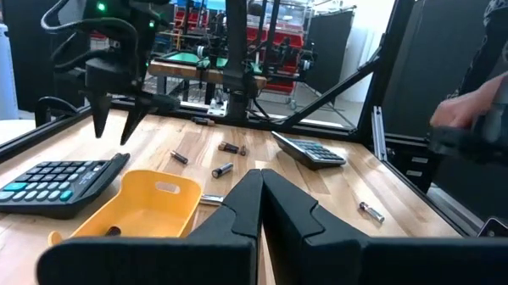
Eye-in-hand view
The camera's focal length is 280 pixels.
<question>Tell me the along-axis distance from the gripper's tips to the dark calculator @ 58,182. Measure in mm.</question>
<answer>Around 219 mm</answer>
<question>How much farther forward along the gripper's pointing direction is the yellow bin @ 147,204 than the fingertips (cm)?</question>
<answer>Around 21.2 cm</answer>
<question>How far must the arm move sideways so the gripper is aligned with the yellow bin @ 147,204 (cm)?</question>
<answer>Left by 13.1 cm</answer>
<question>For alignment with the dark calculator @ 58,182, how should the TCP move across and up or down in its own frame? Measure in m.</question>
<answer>Left by 0.248 m / down by 0.127 m</answer>
